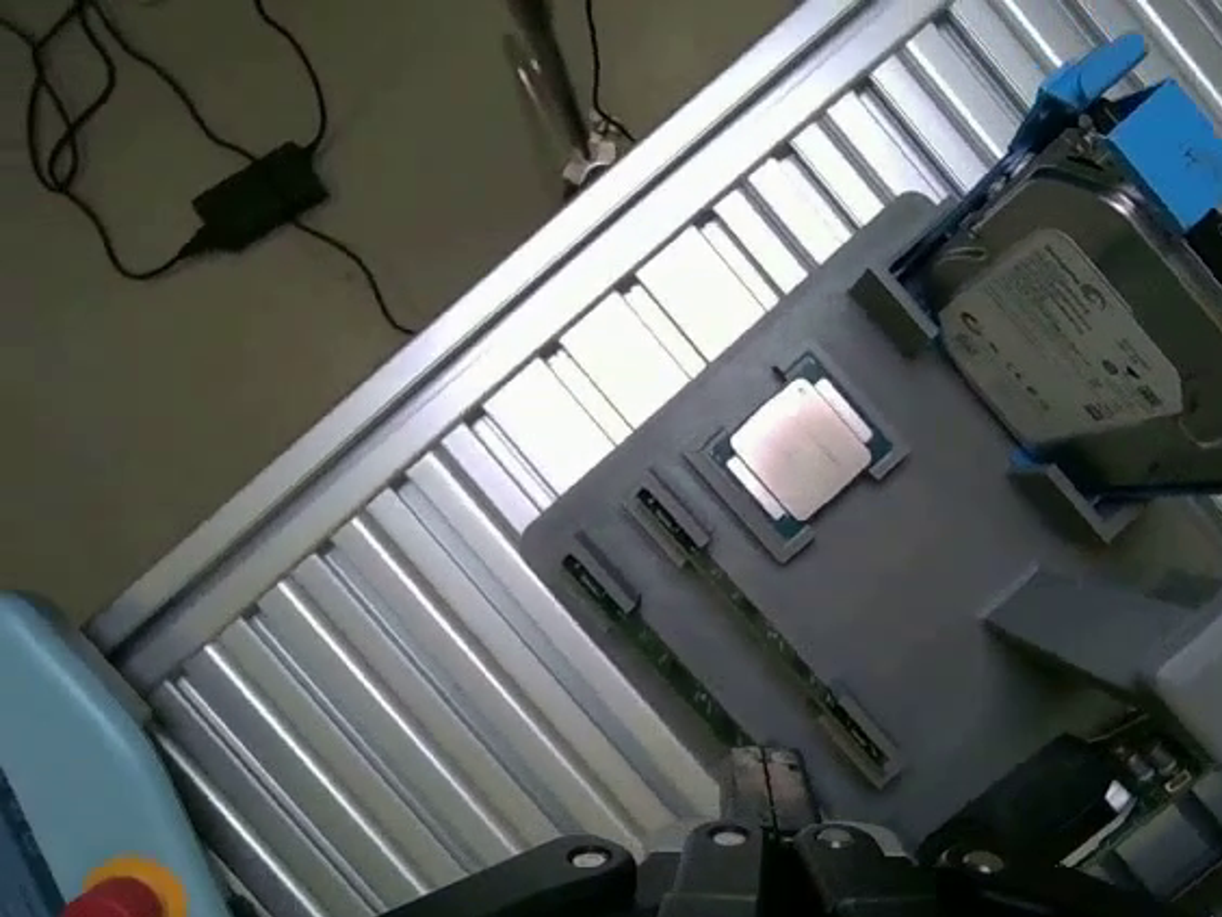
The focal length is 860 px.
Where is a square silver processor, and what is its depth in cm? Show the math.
Pixel: (802, 449)
Endpoints: (752, 494), (848, 405)
Size in the image = √((848 − 752)² + (494 − 405)²) = 131 px
Real size ≈ 4.8 cm
Depth = focal length × real size ÷ size in the image = 860 × 4.8 ÷ 131 = 31.5 cm
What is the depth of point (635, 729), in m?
0.338
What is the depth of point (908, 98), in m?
0.329
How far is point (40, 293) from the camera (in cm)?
115.1
